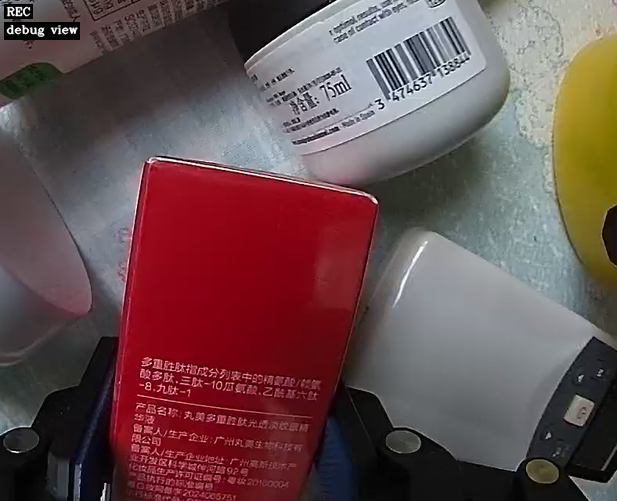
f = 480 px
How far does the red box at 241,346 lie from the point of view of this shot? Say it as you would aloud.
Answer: eight centimetres
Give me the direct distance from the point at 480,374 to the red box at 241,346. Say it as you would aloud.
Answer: seven centimetres
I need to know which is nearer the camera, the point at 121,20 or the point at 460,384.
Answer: the point at 121,20
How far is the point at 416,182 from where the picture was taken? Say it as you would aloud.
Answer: twelve centimetres
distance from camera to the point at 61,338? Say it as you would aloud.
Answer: eleven centimetres
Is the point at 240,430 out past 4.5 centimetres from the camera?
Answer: yes
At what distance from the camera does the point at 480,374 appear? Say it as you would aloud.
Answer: twelve centimetres
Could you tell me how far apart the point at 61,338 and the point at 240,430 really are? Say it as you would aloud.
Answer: five centimetres
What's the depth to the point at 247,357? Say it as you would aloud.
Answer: eight centimetres
